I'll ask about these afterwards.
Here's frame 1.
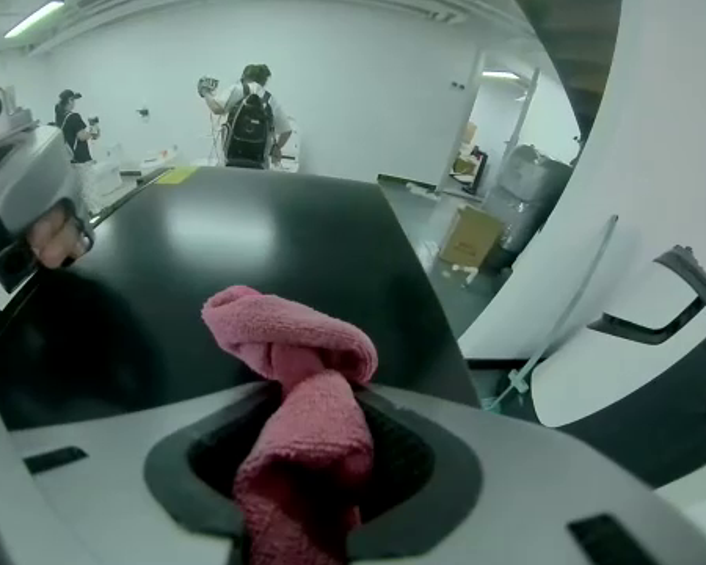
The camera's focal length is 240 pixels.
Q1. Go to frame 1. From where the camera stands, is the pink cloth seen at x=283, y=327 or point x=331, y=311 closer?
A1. the pink cloth seen at x=283, y=327

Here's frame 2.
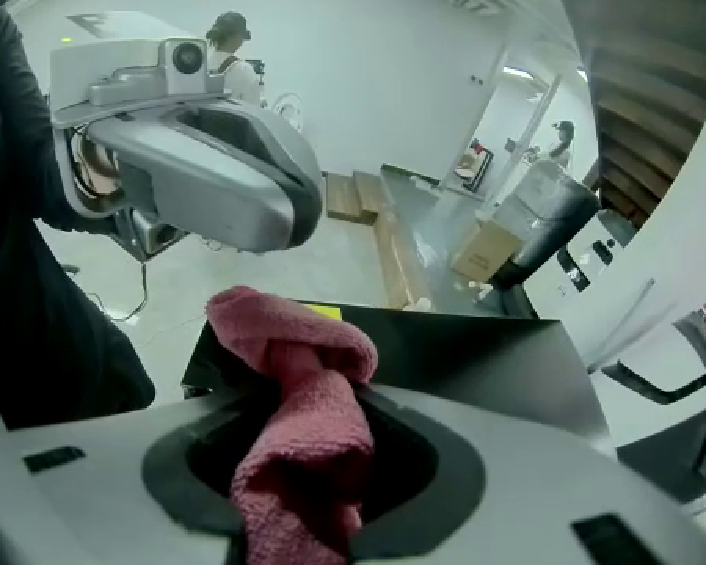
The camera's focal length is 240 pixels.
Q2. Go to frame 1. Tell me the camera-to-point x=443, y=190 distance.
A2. 3.6 m

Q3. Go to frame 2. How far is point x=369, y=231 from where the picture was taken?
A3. 2.5 m

